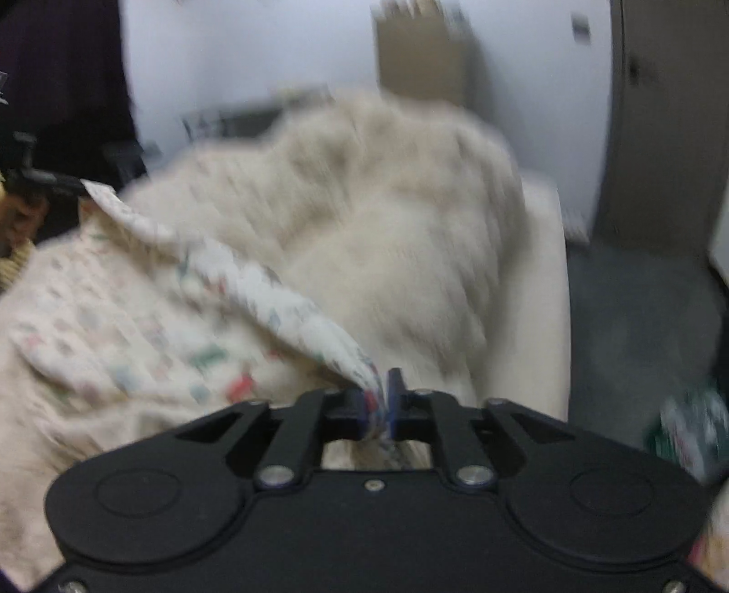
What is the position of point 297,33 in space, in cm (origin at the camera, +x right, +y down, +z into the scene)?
(-48.1, -158.8, 152.3)

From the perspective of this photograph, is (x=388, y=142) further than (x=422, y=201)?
Yes

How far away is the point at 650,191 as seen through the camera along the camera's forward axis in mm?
1197

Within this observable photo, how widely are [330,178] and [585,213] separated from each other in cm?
158.8

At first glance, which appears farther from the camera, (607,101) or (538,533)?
(607,101)

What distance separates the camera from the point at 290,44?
157.9 cm

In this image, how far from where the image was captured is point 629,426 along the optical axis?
700 mm

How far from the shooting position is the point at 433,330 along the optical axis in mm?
227

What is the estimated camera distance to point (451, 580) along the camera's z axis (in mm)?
34

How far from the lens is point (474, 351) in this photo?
27.0 centimetres

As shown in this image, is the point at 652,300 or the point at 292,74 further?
the point at 292,74

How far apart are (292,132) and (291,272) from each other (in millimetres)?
298

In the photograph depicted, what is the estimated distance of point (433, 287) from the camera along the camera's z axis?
0.248 meters

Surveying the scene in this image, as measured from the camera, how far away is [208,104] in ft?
6.758

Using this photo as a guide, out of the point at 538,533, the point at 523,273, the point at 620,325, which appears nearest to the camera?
the point at 538,533

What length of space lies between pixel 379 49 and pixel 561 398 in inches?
54.35

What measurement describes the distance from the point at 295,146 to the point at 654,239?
1.807 metres

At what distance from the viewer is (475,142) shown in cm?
42.9

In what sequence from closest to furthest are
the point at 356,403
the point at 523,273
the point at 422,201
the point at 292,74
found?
the point at 356,403, the point at 422,201, the point at 523,273, the point at 292,74

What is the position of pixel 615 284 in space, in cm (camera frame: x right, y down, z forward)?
(101.7, -6.5, 118.6)

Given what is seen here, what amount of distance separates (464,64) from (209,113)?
1.545m

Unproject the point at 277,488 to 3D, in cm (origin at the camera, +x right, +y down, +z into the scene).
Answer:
(-1.8, 3.4, 5.2)

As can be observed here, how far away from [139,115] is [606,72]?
2.825 meters
